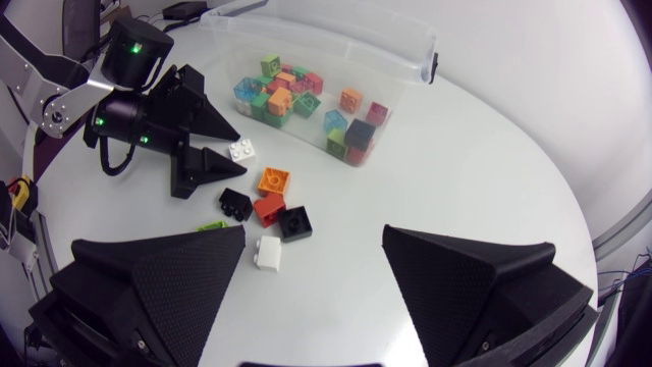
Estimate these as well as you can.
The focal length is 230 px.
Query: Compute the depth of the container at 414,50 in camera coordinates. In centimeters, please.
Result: 28.9 centimeters, roughly.
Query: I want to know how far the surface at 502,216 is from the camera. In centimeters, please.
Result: Looks like 29.1 centimeters.
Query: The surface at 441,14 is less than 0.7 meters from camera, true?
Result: Yes
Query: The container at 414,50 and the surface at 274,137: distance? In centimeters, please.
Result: Straight line: 25.0 centimeters.
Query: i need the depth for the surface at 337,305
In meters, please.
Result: 0.218 meters, roughly.
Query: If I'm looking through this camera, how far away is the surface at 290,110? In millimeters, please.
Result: 298 millimeters from the camera.
